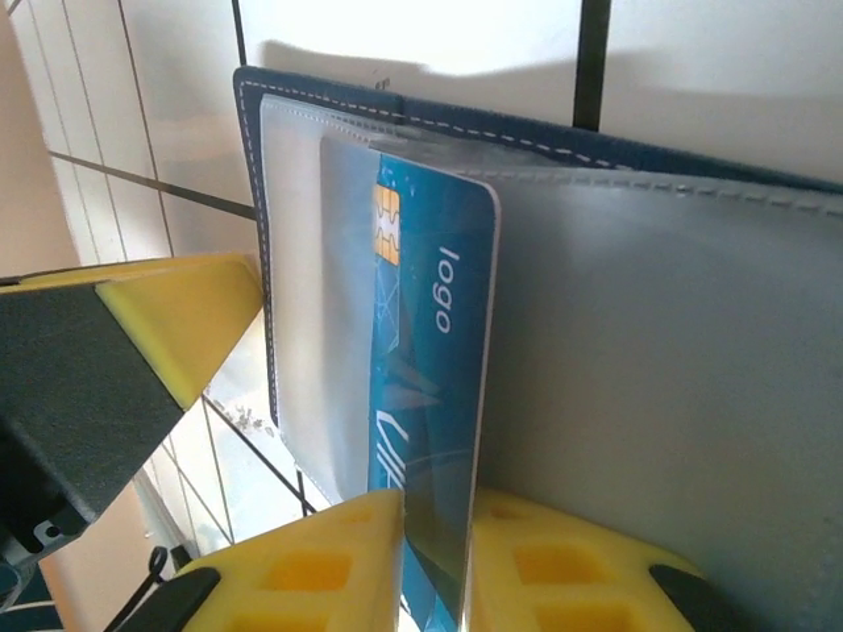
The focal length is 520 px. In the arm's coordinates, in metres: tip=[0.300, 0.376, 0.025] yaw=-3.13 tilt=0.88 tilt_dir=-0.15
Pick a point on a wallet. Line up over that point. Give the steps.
Wallet: at (685, 342)
Going straight down, the gripper lands at: (432, 513)
Offset right in the picture ≈ 0.037 m
Offset up in the picture ≈ 0.043 m
Picture right, in the arm's axes = (cos(yaw), sin(yaw)) = (cos(-3.13), sin(-3.13)) = (-1.000, -0.012)
Picture up, in the arm's axes = (-sin(yaw), cos(yaw)) = (0.012, -1.000)
Move = offset right × picture right + offset up × picture up = 0.037 × (-1.000, -0.012) + 0.043 × (0.012, -1.000) = (-0.036, -0.043) m
Target = tip + move = (0.300, 0.376) + (-0.036, -0.043) = (0.264, 0.333) m
Length of the move = √((-0.036)² + (-0.043)²) = 0.056 m
Already lined up (within 0.02 m)? 0.056 ≥ 0.02, so no
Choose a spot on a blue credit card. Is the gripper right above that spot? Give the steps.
Blue credit card: at (423, 329)
Going straight down, the gripper lands at: (432, 513)
Offset right in the picture ≈ 0.005 m
Offset up in the picture ≈ 0.038 m
Picture right, in the arm's axes = (cos(yaw), sin(yaw)) = (cos(-3.13), sin(-3.13)) = (-1.000, -0.012)
Picture up, in the arm's axes = (-sin(yaw), cos(yaw)) = (0.012, -1.000)
Move = offset right × picture right + offset up × picture up = 0.005 × (-1.000, -0.012) + 0.038 × (0.012, -1.000) = (-0.005, -0.038) m
Target = tip + move = (0.300, 0.376) + (-0.005, -0.038) = (0.295, 0.338) m
Length of the move = √((-0.005)² + (-0.038)²) = 0.038 m
Lined up (within 0.02 m)? 0.038 ≥ 0.02, so no
